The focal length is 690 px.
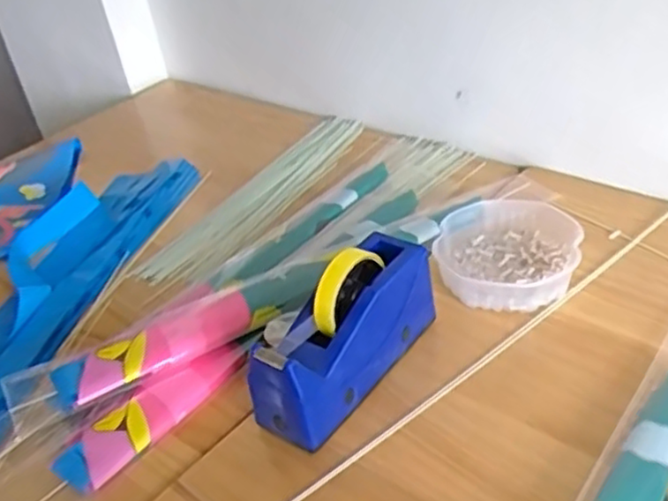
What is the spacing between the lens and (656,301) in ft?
2.278

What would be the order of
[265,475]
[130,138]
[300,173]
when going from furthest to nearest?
[130,138] → [300,173] → [265,475]

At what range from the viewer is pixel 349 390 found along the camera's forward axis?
613 mm

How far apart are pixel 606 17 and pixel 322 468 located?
633 mm

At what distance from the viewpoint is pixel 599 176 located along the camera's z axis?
87.6 cm

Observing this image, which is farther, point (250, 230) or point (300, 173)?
point (300, 173)

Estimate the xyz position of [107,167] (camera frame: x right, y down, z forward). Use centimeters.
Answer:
(-42.6, -15.6, 135.7)

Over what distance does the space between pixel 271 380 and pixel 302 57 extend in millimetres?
803

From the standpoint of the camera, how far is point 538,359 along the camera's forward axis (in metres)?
0.654

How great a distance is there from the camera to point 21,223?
1.026 meters

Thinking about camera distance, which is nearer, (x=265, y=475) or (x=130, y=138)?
(x=265, y=475)

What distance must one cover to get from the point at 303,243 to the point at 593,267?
1.131 feet

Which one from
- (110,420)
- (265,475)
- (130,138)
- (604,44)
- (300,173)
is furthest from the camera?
(130,138)

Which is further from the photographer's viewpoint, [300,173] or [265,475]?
[300,173]

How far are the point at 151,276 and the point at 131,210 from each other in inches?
6.66

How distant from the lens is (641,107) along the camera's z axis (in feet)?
2.705

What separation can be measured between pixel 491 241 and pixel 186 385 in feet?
1.243

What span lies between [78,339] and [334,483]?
366 millimetres

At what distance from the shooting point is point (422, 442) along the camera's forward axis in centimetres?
59.7

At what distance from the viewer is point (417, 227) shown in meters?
0.825

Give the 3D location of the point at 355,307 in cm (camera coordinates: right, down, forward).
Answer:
(1.9, 5.1, 61.4)

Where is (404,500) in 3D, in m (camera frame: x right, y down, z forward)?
(0.057, 0.202, 0.551)

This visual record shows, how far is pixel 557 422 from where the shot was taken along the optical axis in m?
0.598
